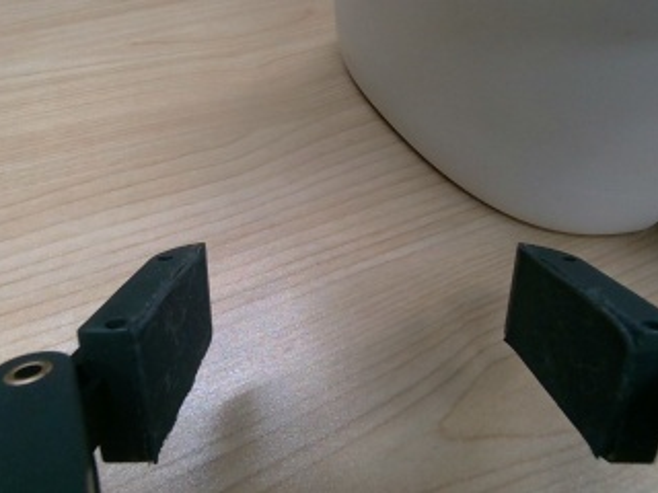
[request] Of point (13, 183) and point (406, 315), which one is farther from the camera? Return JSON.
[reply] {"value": "point (13, 183)"}
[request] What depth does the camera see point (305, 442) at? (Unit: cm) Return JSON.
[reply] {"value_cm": 11}
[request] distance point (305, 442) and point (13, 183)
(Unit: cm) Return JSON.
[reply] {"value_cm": 14}
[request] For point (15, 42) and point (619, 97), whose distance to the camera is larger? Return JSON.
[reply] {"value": "point (15, 42)"}
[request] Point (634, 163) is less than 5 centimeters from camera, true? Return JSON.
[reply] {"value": false}
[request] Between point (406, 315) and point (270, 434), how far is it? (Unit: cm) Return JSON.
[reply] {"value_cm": 5}
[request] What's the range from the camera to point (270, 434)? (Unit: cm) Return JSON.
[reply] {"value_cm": 11}
